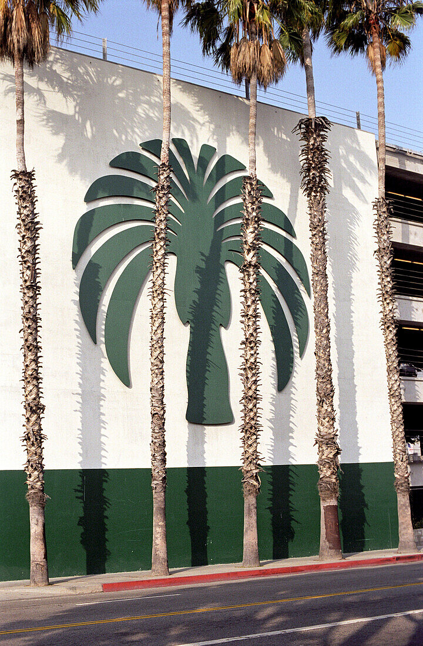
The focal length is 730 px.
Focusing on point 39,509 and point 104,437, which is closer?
point 39,509

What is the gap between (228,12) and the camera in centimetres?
2142

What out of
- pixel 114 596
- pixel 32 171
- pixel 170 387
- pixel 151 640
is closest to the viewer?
pixel 151 640

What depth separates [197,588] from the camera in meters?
14.6

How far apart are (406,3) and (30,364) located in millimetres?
18878

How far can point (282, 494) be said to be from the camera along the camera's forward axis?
22.0m

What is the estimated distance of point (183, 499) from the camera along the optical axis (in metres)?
20.0

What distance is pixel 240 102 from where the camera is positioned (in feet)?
78.0

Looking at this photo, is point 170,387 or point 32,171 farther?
point 170,387

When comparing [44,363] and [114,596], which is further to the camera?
[44,363]

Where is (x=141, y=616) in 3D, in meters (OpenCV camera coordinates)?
(-0.95, 4.01, 9.92)

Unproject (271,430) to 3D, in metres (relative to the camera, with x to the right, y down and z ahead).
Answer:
(1.83, 3.25, 22.05)

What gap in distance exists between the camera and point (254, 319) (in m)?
20.0

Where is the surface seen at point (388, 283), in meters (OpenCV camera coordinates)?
(5.95, -1.32, 24.47)

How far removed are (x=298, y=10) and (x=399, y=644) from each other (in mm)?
19619

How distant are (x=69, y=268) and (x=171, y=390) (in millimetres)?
4407

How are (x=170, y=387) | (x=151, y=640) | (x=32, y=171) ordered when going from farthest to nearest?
(x=170, y=387) > (x=32, y=171) > (x=151, y=640)

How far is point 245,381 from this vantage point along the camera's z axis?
774 inches

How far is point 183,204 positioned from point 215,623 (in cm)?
1457

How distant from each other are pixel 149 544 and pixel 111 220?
889 centimetres

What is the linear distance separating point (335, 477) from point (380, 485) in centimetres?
444

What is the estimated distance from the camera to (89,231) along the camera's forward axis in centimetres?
1988

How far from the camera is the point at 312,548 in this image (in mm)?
22406
